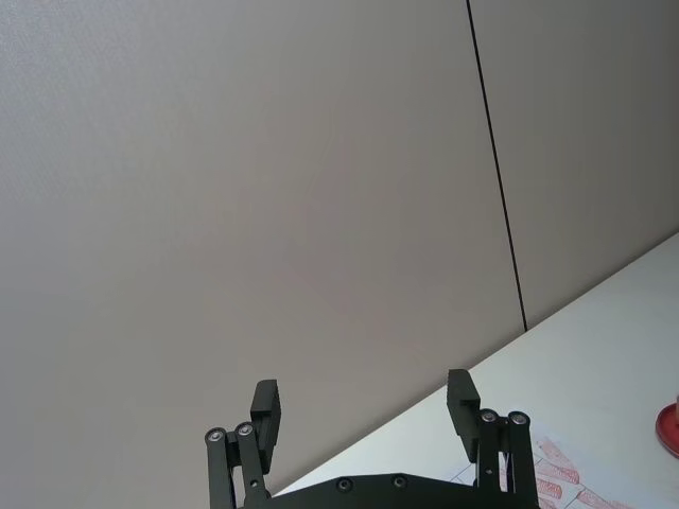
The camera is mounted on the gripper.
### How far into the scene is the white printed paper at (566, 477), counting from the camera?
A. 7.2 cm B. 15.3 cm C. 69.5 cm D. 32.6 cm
D

